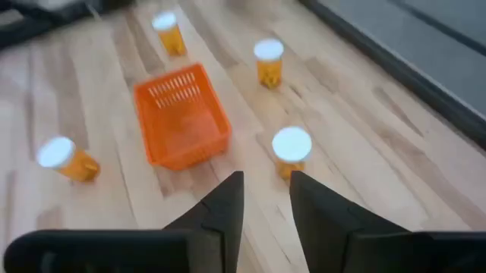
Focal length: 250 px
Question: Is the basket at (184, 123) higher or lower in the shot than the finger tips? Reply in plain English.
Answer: The basket at (184, 123) is higher in the shot.

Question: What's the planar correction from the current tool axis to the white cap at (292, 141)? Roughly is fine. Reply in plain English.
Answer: Aligning the claw with the white cap at (292, 141) in the end effector's frame takes 2 in right and 2 in down.

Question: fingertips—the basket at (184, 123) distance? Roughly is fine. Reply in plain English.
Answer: The straight-line distance between the gripper tips and the basket at (184, 123) is 12 in.

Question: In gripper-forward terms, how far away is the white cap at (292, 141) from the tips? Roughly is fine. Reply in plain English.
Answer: The fingertips would come level with the white cap at (292, 141) after a forward move of 7 in.

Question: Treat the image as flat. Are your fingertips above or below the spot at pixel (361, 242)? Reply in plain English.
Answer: In the image, the fingertips are above the spot at pixel (361, 242).

